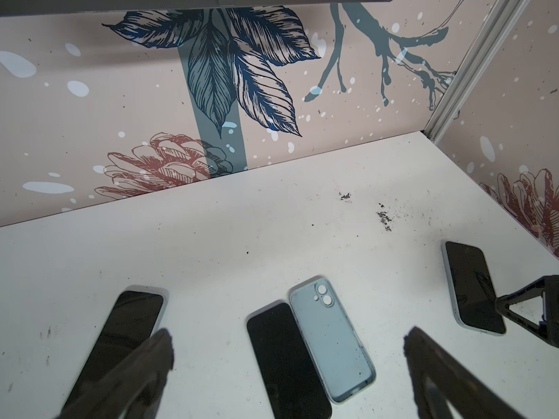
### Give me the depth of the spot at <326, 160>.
approx. 58.5 centimeters

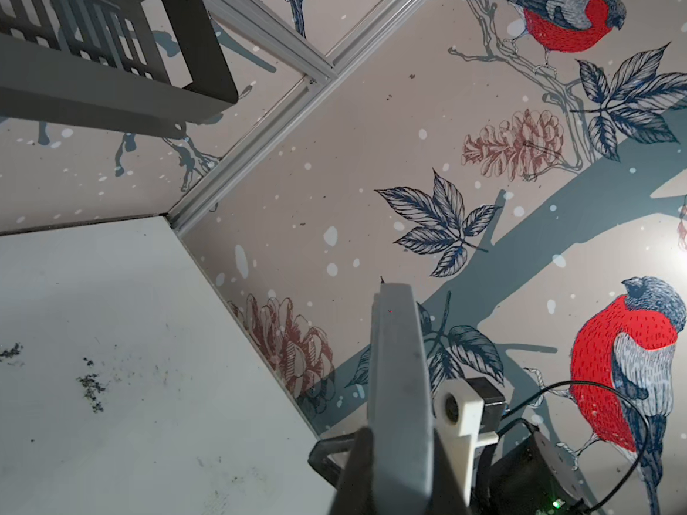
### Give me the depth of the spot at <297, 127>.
approx. 76.8 centimeters

